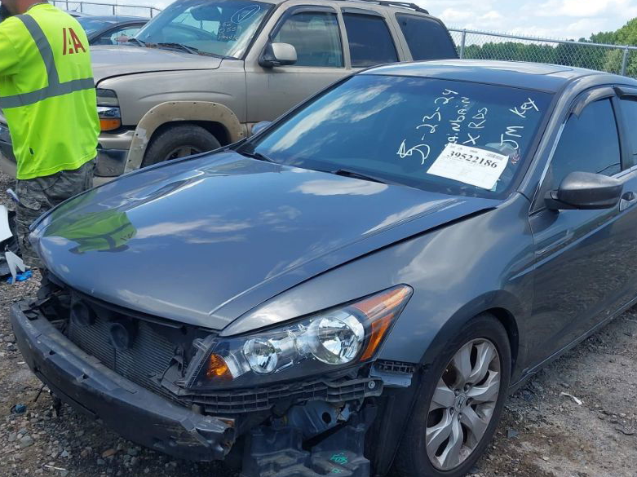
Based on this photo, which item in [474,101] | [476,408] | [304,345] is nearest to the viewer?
[304,345]

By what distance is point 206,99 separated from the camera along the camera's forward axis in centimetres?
605

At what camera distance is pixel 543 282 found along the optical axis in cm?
325

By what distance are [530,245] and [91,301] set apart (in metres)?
1.81

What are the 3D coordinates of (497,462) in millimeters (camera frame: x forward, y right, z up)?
(3250, 805, -1007)

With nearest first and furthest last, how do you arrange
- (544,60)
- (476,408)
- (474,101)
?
(476,408) < (474,101) < (544,60)

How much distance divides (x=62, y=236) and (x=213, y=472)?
3.79 feet

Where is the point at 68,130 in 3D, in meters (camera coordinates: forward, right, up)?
(4.17, -1.40, 0.61)

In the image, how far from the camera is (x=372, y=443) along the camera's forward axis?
2.62 metres

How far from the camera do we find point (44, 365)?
2803mm

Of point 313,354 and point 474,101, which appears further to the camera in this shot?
point 474,101

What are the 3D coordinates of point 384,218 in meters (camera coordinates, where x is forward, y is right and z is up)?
(2.96, 0.27, 0.08)

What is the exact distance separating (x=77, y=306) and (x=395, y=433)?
134 cm

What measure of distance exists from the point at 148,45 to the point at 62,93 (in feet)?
9.78

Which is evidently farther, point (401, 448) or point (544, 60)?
point (544, 60)

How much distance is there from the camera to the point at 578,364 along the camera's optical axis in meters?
4.35

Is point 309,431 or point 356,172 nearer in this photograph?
point 309,431

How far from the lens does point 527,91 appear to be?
146 inches

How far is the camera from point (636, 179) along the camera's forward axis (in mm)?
4139

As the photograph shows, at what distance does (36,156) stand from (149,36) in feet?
10.7

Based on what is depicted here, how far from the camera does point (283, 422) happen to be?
8.15ft

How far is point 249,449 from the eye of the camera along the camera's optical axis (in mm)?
2470

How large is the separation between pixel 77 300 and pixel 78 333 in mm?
145
